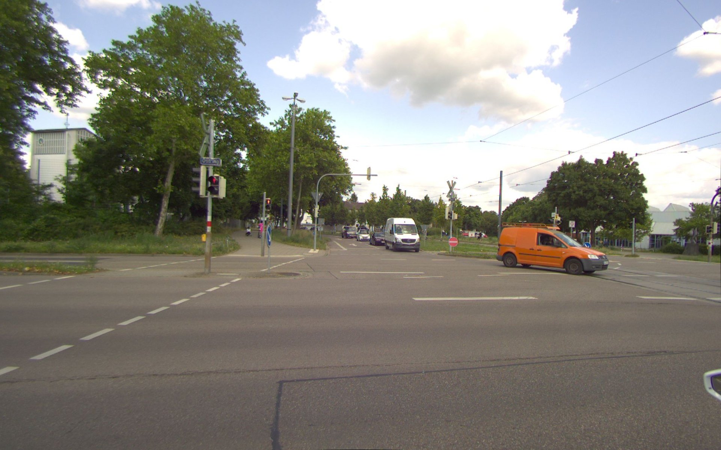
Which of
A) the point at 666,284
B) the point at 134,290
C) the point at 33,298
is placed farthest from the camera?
the point at 666,284

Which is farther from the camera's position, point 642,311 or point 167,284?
point 167,284

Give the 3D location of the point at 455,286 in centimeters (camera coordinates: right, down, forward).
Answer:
(234, 143, 936)

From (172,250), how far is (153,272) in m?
8.65

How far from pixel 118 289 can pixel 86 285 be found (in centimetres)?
79

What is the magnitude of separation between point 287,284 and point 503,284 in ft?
18.8

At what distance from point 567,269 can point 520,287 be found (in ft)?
24.8

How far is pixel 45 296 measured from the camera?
6.74 meters

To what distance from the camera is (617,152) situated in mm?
51585

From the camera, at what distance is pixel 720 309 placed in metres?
7.55

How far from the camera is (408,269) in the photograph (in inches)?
515

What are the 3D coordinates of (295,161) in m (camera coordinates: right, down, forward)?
(-6.26, -5.90, 34.30)

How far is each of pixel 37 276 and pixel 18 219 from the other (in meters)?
19.4

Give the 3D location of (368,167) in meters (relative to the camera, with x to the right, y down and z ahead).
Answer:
(0.35, -4.21, 26.61)

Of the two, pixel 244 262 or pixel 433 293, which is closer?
pixel 433 293

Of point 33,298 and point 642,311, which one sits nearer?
point 33,298

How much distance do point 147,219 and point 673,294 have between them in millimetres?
30748

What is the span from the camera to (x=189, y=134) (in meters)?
19.8

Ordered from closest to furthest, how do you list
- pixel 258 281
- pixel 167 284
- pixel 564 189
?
1. pixel 167 284
2. pixel 258 281
3. pixel 564 189

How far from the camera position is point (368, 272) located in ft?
38.0

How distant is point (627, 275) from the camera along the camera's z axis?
46.3 feet

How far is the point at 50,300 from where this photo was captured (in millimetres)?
6476

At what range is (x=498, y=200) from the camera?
199ft
